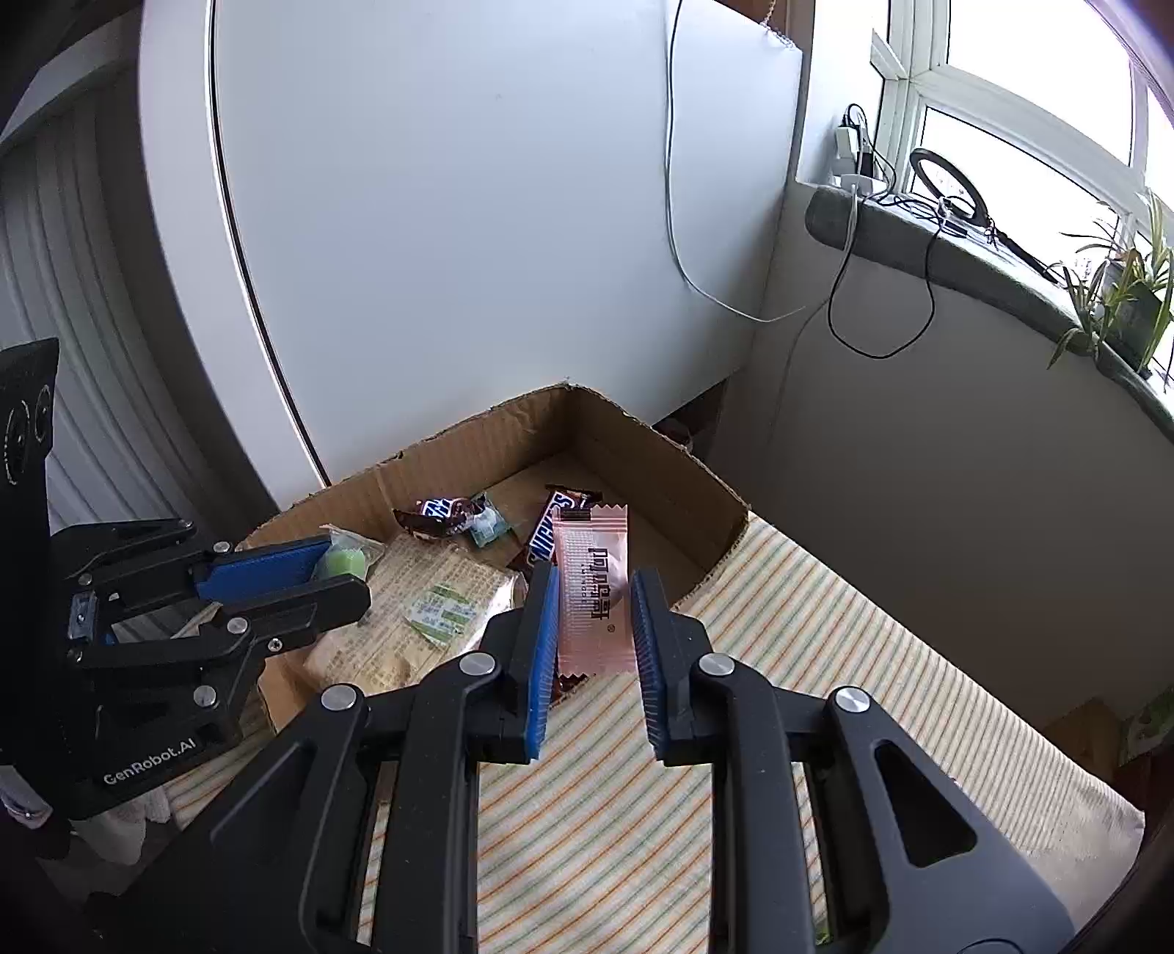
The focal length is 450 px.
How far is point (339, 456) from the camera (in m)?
0.282
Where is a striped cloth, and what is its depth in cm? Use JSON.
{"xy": [588, 853], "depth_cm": 15.7}
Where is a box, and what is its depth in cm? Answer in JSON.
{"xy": [564, 435], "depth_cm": 34.0}
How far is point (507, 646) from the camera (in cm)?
8.7
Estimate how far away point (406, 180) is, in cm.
21.0
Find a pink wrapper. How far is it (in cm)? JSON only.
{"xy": [588, 538], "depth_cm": 12.8}
